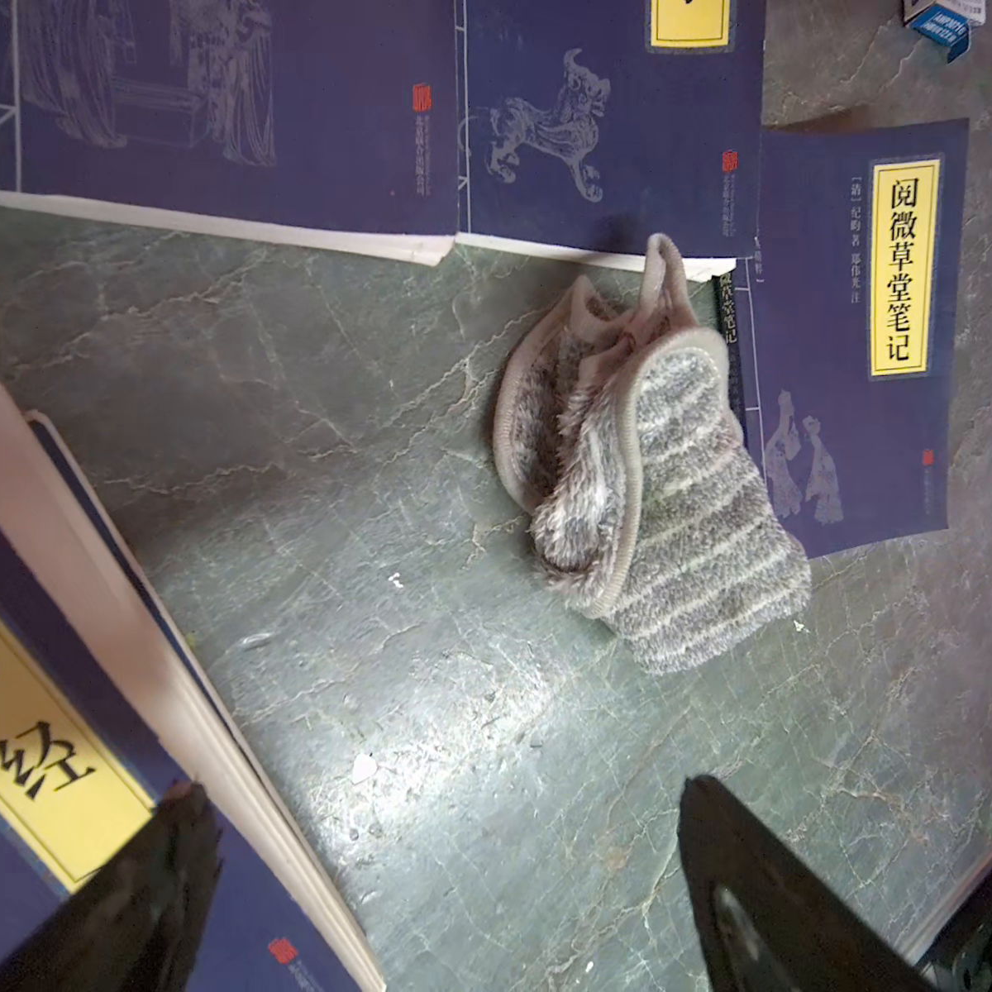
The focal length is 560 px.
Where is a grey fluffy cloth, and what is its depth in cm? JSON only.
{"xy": [666, 549], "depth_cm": 18.6}
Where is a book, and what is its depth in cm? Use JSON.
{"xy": [848, 280], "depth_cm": 26.7}
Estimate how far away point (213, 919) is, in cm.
13.5
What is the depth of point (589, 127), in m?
0.210
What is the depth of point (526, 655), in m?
0.212
